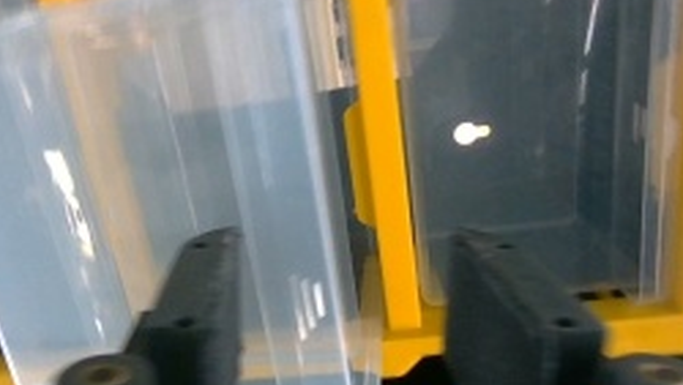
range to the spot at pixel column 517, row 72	20 centimeters
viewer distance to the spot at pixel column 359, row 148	20 centimeters
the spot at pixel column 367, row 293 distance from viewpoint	21 centimeters
